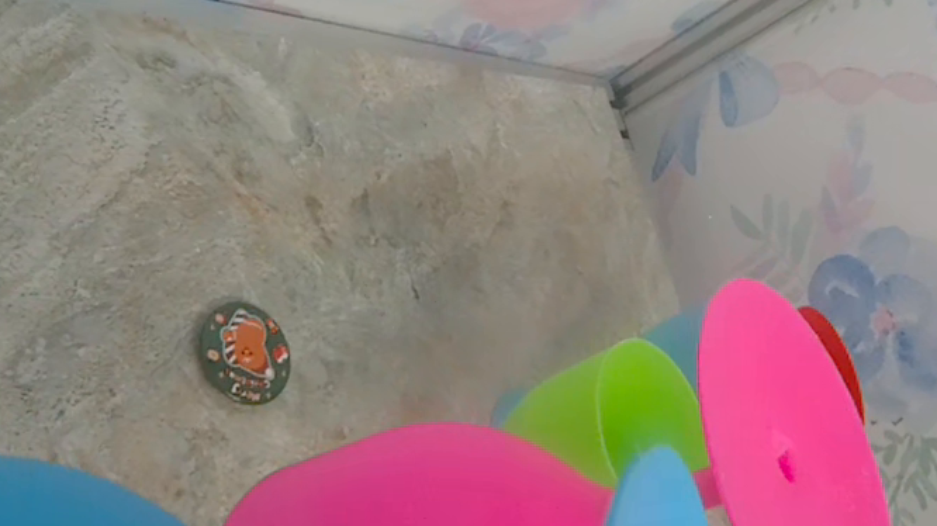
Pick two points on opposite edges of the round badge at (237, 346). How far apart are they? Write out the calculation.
Actual size ≈ 4.8 cm
Endpoints: (201, 322), (286, 381)
Apparent size = sqrt((286 - 201)^2 + (381 - 322)^2) = 103 px
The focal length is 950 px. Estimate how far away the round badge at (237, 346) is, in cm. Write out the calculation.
Depth = focal length * actual size / apparent size = 950 * 4.8 / 103 = 44.3 cm
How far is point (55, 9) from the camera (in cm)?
45.3
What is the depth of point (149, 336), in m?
0.427
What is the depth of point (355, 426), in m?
0.497
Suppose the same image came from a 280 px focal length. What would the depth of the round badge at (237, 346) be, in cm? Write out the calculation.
Depth = focal length * actual size / apparent size = 280 * 4.8 / 103 = 13.0 cm
